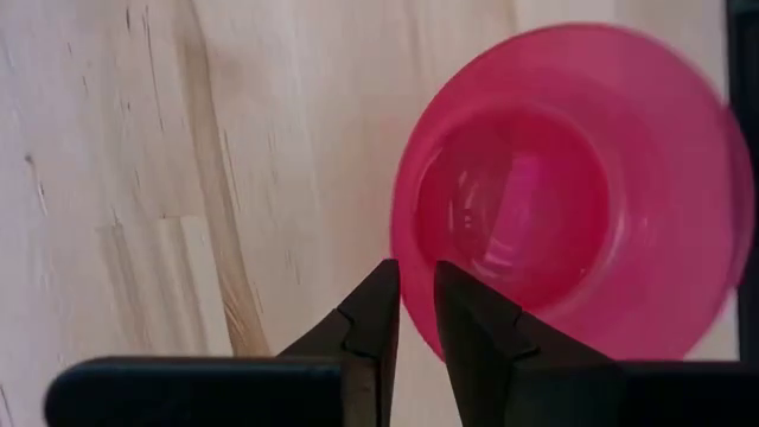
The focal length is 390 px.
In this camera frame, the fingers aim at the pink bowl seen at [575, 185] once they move up.
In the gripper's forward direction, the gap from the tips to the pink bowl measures 61 mm.
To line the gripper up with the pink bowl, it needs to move 72 mm to the right.
